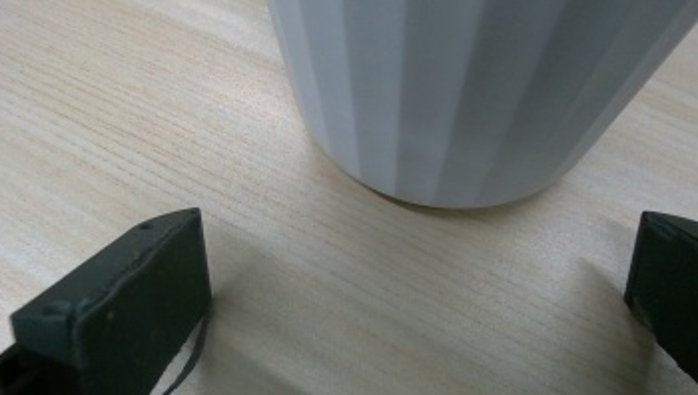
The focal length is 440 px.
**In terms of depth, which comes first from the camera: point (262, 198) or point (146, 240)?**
point (146, 240)

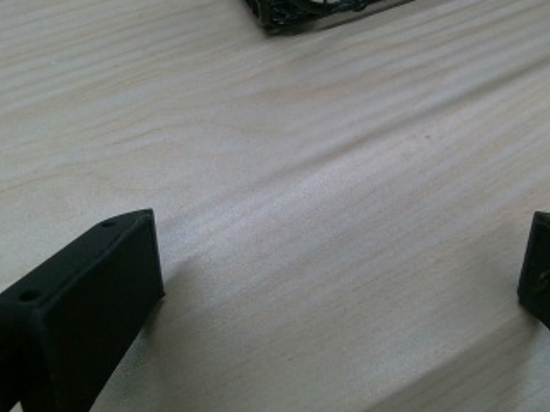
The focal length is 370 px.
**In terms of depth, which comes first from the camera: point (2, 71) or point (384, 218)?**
point (384, 218)

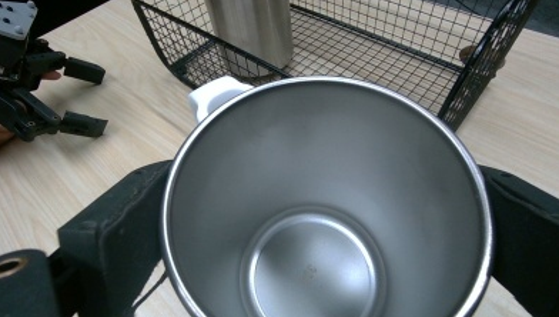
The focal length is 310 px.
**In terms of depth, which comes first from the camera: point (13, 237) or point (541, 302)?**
point (541, 302)

